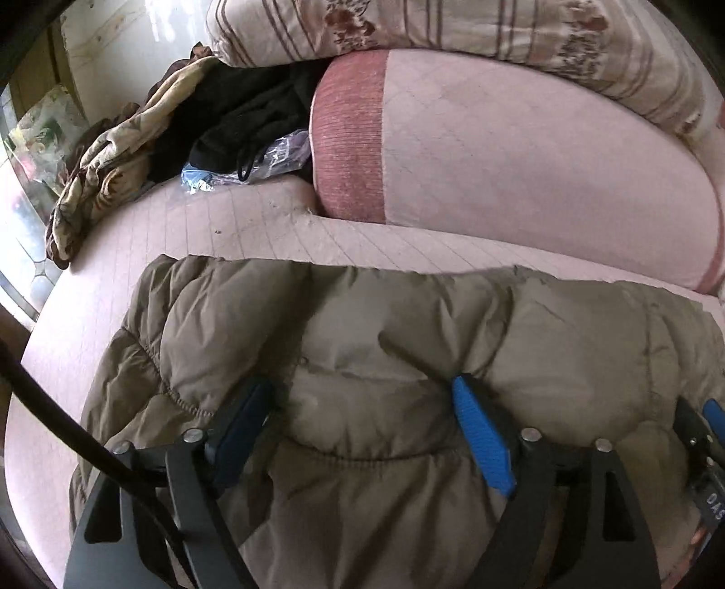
How far from the camera would you say pixel (230, 169) is in centimetres? Reply in plain English.
Around 35.5 centimetres.
Which is at less depth: pixel (377, 209) or pixel (349, 125)? Reply in plain English.
Pixel (349, 125) is closer to the camera.
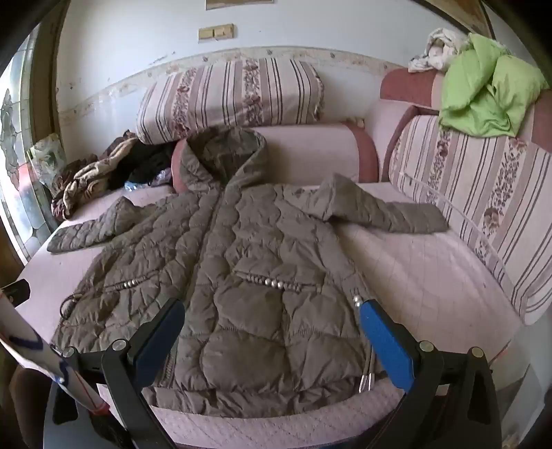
How far from the camera would you say pixel (415, 336) is in centimetres? Reply in plain English.
Around 24.0 centimetres.
Which is at less depth: pixel (369, 231) or pixel (218, 140)? Reply in plain English.
Pixel (369, 231) is closer to the camera.
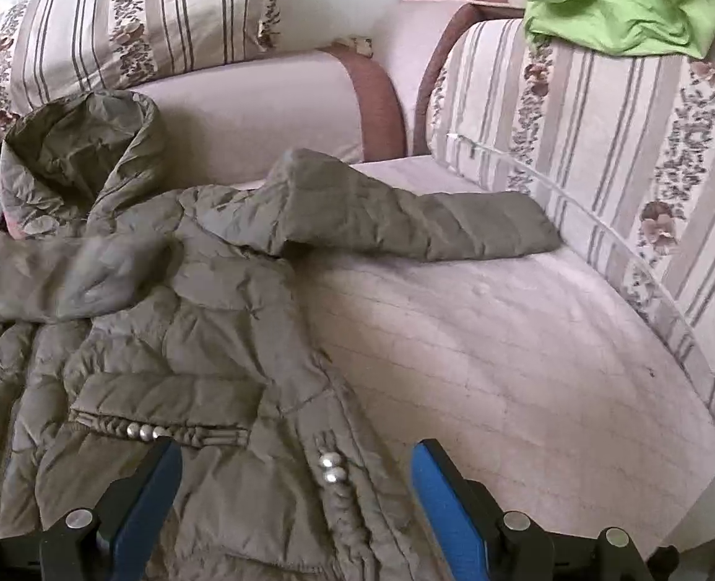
How far from the camera would you say pixel (186, 266) is in centimetres? Reply in plain English.
Around 36.4 centimetres.
Which is at less depth: pixel (176, 336) or pixel (520, 493)? Reply in plain English.
Pixel (520, 493) is closer to the camera.
